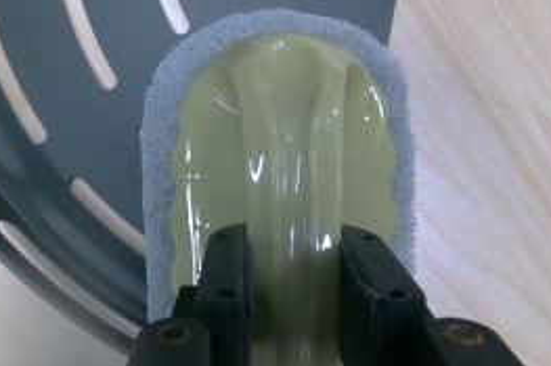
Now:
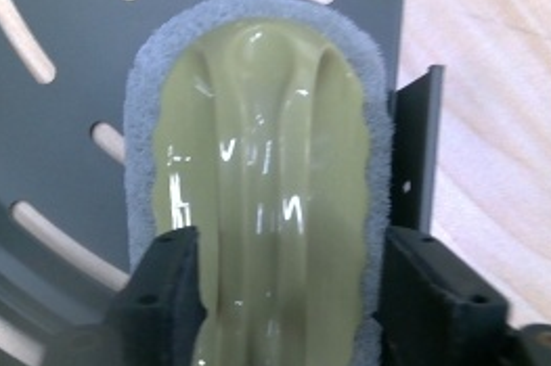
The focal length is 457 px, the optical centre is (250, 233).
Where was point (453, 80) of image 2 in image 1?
[417, 122]
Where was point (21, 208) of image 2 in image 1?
[77, 183]
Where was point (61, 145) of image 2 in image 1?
[114, 137]
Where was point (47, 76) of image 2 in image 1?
[109, 84]
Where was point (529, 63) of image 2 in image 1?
[474, 116]
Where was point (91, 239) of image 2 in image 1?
[128, 212]
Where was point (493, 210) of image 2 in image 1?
[437, 223]
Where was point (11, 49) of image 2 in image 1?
[84, 60]
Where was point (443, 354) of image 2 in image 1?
on the gripper
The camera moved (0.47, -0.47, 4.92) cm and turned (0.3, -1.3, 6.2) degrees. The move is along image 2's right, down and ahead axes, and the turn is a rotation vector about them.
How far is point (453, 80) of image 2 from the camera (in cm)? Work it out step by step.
In image 1: (417, 122)
Lens distortion: small
Corrected for the turn = (417, 122) rotated by (-0.3, 1.3, -6.2) degrees = (416, 106)
Disparity in x = 416 - 453 = -37 px
Pixels from centre = 416 - 250 = 166 px
Depth = (focal length · move right - pixels from centre · move ahead) / disparity = (457 · 0.47 - 166 · 4.92) / (-37) = (214.79 - 816.72) / (-37) = -601.93 / (-37) = 16.3 cm
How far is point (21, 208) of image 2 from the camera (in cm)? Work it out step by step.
In image 1: (77, 183)
Lens distortion: small
Corrected for the turn = (77, 183) rotated by (-0.3, 1.3, -6.2) degrees = (85, 204)
Disparity in x = 85 - 21 = 64 px
Pixels from centre = 85 - 250 = -165 px
Depth = (focal length · move right - pixels from centre · move ahead) / disparity = (457 · 0.47 - (-165) · 4.92) / 64 = (214.79 - (-811.8)) / 64 = 1026.59 / 64 = 16.0 cm
